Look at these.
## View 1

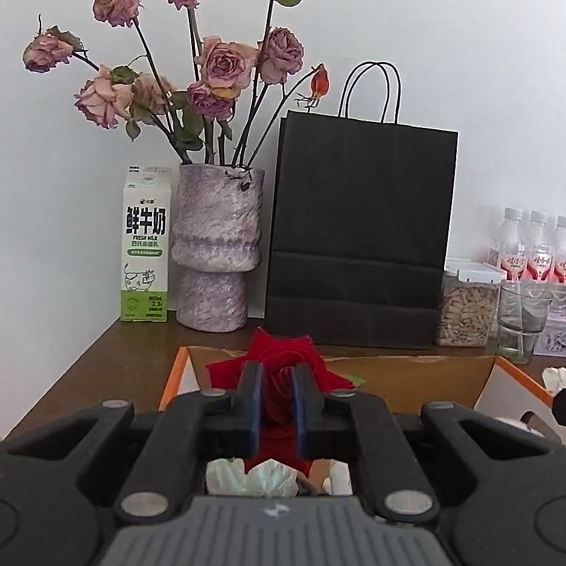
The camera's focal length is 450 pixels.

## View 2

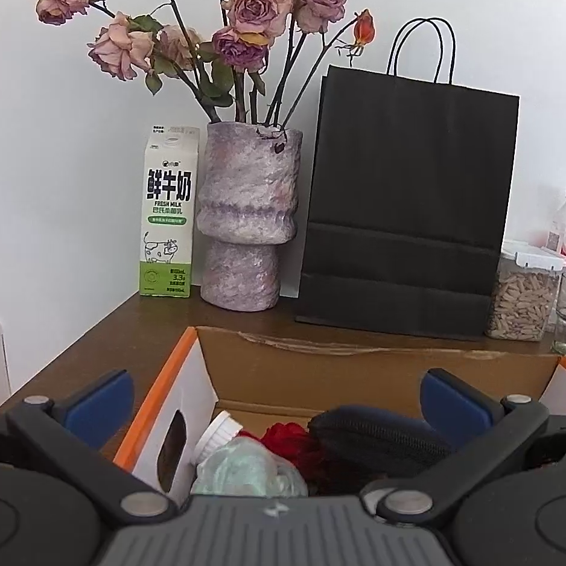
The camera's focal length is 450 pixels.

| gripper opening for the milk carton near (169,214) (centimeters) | 7 |
